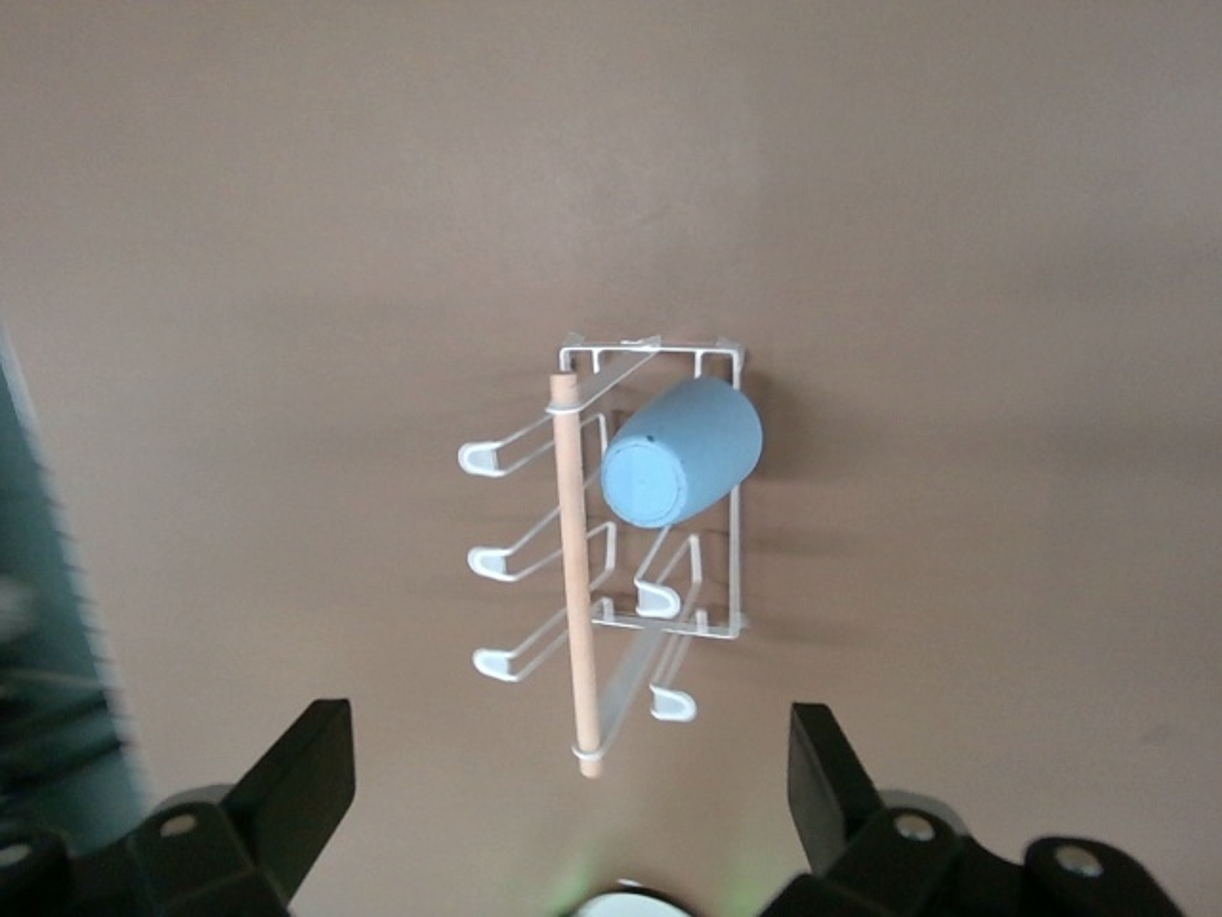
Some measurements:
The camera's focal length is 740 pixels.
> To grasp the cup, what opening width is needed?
70 mm.
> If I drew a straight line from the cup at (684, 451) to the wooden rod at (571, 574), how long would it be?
93 mm.
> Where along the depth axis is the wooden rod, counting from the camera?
414 mm.
